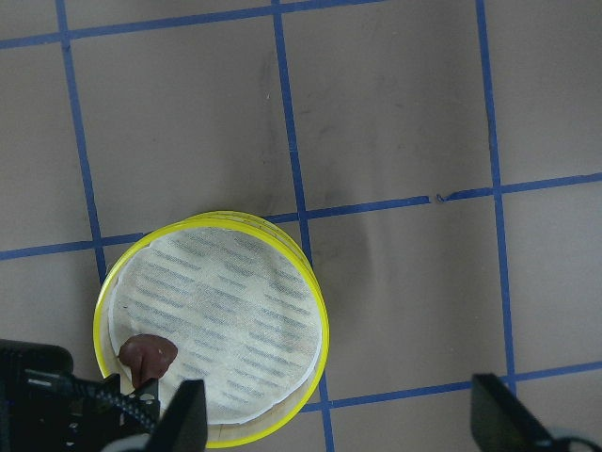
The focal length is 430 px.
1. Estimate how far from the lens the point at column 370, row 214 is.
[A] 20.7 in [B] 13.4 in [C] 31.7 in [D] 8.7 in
A
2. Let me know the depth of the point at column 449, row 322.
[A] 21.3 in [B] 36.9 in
A
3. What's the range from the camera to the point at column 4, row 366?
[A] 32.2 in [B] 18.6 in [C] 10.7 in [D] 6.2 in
C
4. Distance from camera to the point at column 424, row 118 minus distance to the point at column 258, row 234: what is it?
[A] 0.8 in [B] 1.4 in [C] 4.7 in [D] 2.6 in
C
